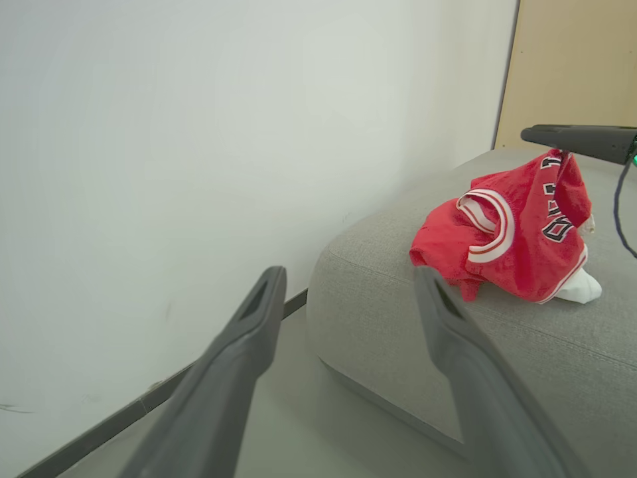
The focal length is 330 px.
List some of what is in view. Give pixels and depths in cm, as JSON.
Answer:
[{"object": "light wooden panel", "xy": [582, 67], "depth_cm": 150.5}]

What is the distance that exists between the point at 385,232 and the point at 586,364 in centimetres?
34.5

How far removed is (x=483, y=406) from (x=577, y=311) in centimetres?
39.1

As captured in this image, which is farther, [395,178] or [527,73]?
[527,73]

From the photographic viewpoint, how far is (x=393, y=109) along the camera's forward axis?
100.9cm

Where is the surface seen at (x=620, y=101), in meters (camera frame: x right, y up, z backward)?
(1.565, 0.728, -1.468)

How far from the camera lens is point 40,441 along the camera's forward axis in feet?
1.780

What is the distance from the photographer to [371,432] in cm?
58.7

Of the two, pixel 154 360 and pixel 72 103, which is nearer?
pixel 72 103

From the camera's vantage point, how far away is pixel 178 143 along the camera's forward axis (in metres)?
0.592

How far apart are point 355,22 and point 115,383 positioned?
94.3 cm

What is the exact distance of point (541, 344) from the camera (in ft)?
1.109

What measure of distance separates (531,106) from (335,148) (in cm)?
149.4

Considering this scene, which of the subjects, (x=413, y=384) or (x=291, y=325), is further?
(x=291, y=325)

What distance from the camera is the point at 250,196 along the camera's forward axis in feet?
2.366

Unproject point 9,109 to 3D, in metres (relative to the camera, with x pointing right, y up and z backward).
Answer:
(-0.390, 0.164, -0.438)

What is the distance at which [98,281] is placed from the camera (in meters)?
0.556

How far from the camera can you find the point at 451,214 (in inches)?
18.11
